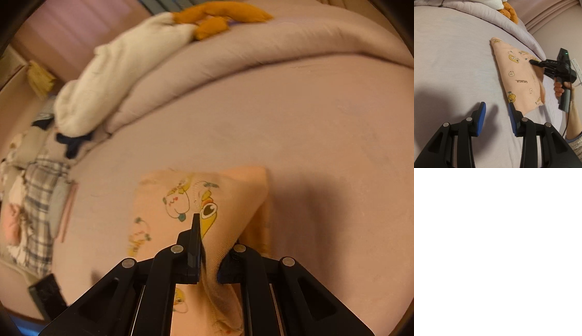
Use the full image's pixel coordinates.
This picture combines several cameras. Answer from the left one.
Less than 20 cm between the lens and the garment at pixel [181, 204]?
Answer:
yes
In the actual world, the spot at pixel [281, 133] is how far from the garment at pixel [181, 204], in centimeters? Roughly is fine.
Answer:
around 14 cm
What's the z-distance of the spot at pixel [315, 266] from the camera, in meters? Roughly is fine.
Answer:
around 0.10 m
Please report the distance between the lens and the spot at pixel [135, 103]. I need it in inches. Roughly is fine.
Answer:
around 14 in
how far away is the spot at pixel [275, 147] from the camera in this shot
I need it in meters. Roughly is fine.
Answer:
around 0.17 m
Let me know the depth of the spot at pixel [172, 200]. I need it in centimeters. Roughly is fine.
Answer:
around 15 cm
